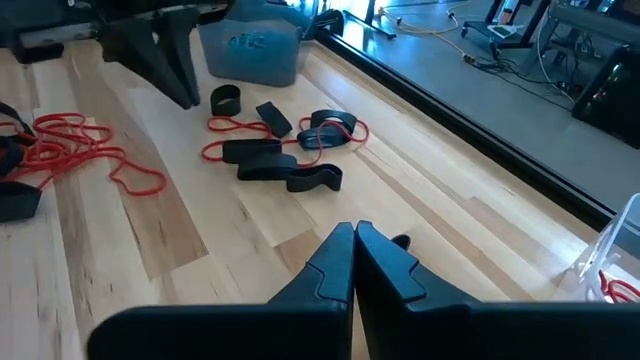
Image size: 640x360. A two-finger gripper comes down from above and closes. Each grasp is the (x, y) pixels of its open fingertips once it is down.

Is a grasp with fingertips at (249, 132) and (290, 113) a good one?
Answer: Yes

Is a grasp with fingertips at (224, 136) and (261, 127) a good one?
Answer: No

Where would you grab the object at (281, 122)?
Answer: [[249, 131], [294, 119]]

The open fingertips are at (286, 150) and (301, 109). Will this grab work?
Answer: No

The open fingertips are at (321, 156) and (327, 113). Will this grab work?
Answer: Yes

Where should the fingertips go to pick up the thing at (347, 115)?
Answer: [[304, 122], [361, 126]]

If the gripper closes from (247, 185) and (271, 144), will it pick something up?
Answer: Yes

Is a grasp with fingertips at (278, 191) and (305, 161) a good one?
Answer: Yes

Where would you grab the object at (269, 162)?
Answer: [[272, 187], [291, 147]]

